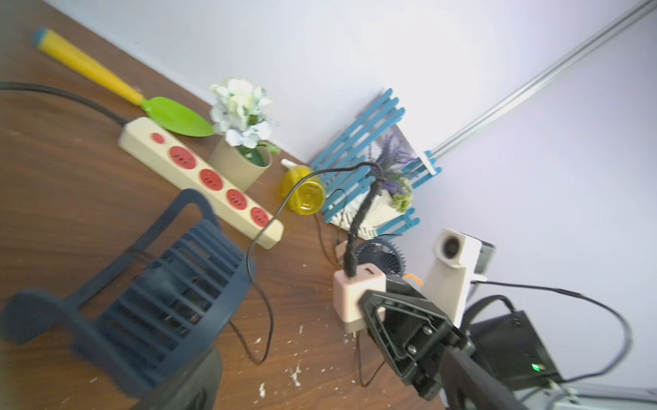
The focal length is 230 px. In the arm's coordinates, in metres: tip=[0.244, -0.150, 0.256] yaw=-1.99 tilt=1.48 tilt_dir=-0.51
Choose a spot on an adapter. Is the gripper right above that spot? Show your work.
Adapter: pixel (356, 298)
Spot straight below the gripper: below the picture
Error right in the picture ≈ 0.066 m
Error up in the picture ≈ 0.078 m
Picture right, in the arm's axes = (cos(yaw), sin(yaw)) = (cos(-1.99), sin(-1.99)) = (-0.407, -0.913)
Picture up, in the arm's axes = (-sin(yaw), cos(yaw)) = (0.913, -0.407)
Move = error right * picture right + error up * picture up = 0.066 * (-0.407, -0.913) + 0.078 * (0.913, -0.407) = (0.044, -0.092) m
Goal = tip + move = (0.244, -0.150) + (0.044, -0.092) = (0.288, -0.242) m
Distance to move = sqrt(0.044^2 + (-0.092)^2) = 0.102 m
Lined up (within 0.02 m)? 0.102 >= 0.02, so no
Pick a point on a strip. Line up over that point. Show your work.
Strip: pixel (202, 178)
Spot straight below the gripper: below the picture
Error right in the picture ≈ -0.097 m
Error up in the picture ≈ 0.277 m
Picture right, in the arm's axes = (cos(yaw), sin(yaw)) = (cos(-1.99), sin(-1.99)) = (-0.407, -0.913)
Picture up, in the arm's axes = (-sin(yaw), cos(yaw)) = (0.913, -0.407)
Move = error right * picture right + error up * picture up = -0.097 * (-0.407, -0.913) + 0.277 * (0.913, -0.407) = (0.292, -0.024) m
Goal = tip + move = (0.244, -0.150) + (0.292, -0.024) = (0.536, -0.174) m
Distance to move = sqrt(0.292^2 + (-0.024)^2) = 0.293 m
Lined up already (within 0.02 m)? 0.293 >= 0.02, so no
